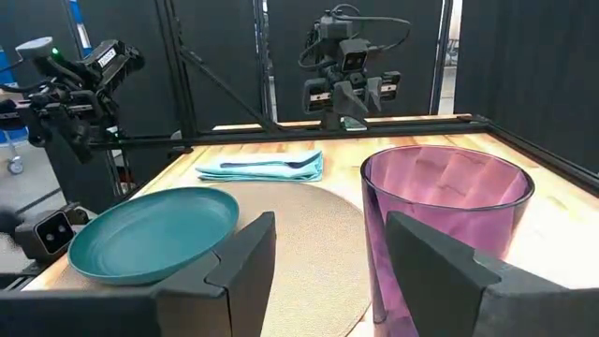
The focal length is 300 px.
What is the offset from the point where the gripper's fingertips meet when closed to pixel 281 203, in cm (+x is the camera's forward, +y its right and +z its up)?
(37.0, -4.2, -3.3)

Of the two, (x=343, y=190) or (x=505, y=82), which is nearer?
(x=343, y=190)

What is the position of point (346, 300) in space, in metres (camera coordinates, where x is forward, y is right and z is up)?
(0.297, 0.044, -0.128)

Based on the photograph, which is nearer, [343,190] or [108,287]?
[108,287]

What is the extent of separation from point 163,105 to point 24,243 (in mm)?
1238

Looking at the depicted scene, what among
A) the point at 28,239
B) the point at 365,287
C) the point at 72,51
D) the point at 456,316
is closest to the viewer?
the point at 456,316

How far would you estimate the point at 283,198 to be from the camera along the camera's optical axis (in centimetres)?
49.4

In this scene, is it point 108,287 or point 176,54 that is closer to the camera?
point 108,287

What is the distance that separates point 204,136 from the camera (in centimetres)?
81.0

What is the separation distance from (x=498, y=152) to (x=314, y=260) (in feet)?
1.580

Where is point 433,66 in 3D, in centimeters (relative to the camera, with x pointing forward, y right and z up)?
(139.7, 61.2, 48.0)

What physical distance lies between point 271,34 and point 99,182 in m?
1.552

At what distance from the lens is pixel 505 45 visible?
131.6cm

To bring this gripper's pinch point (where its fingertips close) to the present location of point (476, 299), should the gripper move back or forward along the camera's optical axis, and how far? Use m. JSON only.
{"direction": "back", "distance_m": 0.049}

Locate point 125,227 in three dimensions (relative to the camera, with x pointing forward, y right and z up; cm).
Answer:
(41.7, -24.3, -7.9)

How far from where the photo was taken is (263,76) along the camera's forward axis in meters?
1.417

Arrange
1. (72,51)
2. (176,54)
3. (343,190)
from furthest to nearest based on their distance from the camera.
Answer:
(72,51), (176,54), (343,190)

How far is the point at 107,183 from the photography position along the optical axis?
1.997m

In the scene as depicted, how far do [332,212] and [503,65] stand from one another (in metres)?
1.356

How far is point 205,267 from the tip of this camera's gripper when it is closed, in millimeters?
54

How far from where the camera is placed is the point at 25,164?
306.7 centimetres

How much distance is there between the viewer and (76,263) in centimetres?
33.7

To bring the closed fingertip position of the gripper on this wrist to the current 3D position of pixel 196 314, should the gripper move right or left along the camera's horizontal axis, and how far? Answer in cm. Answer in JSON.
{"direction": "left", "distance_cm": 2.6}

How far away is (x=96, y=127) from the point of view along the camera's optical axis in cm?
78.8

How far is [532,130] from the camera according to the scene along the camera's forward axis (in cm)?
143.7

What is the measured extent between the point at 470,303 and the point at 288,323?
0.248 metres

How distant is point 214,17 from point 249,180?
1068 mm
